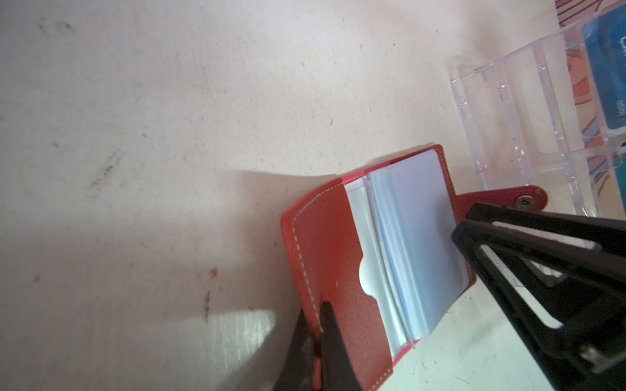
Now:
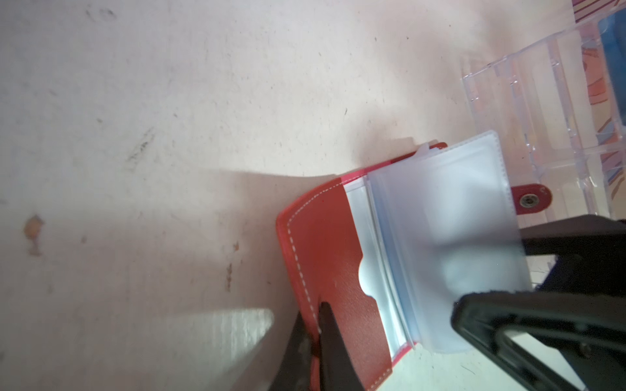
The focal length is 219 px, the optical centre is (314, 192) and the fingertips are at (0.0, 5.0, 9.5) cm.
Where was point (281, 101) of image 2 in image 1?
[262, 114]
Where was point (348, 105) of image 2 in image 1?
[333, 115]
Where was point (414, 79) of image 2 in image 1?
[401, 85]
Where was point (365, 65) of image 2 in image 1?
[350, 74]
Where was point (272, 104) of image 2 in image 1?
[252, 118]
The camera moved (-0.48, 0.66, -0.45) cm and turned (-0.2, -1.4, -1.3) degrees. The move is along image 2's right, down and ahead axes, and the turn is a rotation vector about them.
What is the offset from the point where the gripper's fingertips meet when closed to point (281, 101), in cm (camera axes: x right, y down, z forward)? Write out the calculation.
Same point in image 1: (262, 114)
Lens distortion: small
Corrected for the turn = (262, 114) rotated by (0.2, 1.4, 1.3) degrees = (269, 112)
Parallax in x = 269 − 281 = -12 px
Pixels from centre = 269 − 314 = -45 px
Depth = (focal length × move right − pixels from centre × move ahead) ÷ parallax = (219 × (-0.48) − (-45) × (-0.45)) ÷ (-12) = (-105.12 − 20.25) ÷ (-12) = -125.37 ÷ (-12) = 10.4 cm
Right of the camera ≈ -1.5 cm
Down from the camera ≈ -4.0 cm
From the fingertips = (right, down, depth) − fingertips = (-1.5, -4.0, 10.4) − (0.0, 5.0, 9.5) = (-1.5, -9.0, 0.9) cm
Between the fingers? no
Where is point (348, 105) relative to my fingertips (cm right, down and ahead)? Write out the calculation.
Same point in image 1: (333, 115)
Lens distortion: small
Corrected for the turn = (333, 115) rotated by (0.2, 1.4, 1.3) degrees = (340, 114)
Parallax in y = 114 − 105 = 9 px, too small to triangulate
Depth by eye ≈ 11.9 cm
Right of the camera ≈ 1.9 cm
Down from the camera ≈ -4.4 cm
From the fingertips = (right, down, depth) − fingertips = (1.9, -4.4, 11.9) − (0.0, 5.0, 9.5) = (1.9, -9.4, 2.4) cm
Between the fingers? no
